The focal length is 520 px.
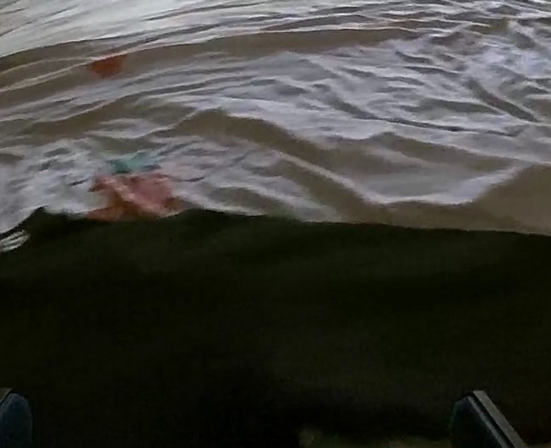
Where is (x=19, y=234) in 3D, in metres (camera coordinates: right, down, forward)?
(-0.187, 0.006, 0.349)

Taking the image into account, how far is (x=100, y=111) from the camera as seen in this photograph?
485mm

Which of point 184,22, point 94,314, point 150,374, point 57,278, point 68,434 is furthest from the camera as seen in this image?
point 184,22

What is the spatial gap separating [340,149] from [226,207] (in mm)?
92

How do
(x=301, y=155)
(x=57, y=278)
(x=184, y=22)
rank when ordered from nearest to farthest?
(x=57, y=278)
(x=301, y=155)
(x=184, y=22)

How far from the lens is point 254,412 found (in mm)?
212

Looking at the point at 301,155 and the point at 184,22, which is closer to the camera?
the point at 301,155

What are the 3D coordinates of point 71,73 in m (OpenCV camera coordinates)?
(-0.231, -0.175, 0.547)

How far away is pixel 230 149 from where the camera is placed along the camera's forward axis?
15.65 inches

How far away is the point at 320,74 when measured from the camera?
1.548ft

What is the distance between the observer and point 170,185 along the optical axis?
0.375 m

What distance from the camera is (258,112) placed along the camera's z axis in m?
0.421

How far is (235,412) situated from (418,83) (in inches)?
13.43

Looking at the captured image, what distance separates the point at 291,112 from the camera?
41.6 cm

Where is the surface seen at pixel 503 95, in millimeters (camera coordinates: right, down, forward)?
(196, -111, 406)

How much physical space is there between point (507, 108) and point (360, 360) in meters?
0.278

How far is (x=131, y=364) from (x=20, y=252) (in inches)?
5.71

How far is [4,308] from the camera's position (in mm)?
286

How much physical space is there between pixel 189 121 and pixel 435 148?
20.8cm

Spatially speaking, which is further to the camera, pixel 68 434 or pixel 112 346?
pixel 112 346

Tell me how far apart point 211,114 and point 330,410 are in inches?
11.58

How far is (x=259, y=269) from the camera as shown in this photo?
28.6 centimetres

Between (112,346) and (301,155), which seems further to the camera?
(301,155)
